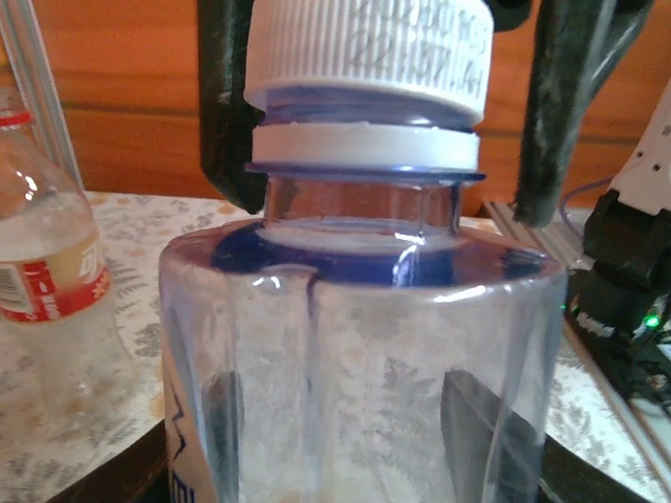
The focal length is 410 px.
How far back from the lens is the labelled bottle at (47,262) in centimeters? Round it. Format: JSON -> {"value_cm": 23}
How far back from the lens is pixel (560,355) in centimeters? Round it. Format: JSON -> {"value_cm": 41}
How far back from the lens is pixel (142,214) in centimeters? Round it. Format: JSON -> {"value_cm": 61}
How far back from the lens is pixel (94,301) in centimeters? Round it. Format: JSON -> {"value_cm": 26}
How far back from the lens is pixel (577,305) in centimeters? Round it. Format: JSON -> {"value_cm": 44}
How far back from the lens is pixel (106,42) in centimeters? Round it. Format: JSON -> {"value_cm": 61}
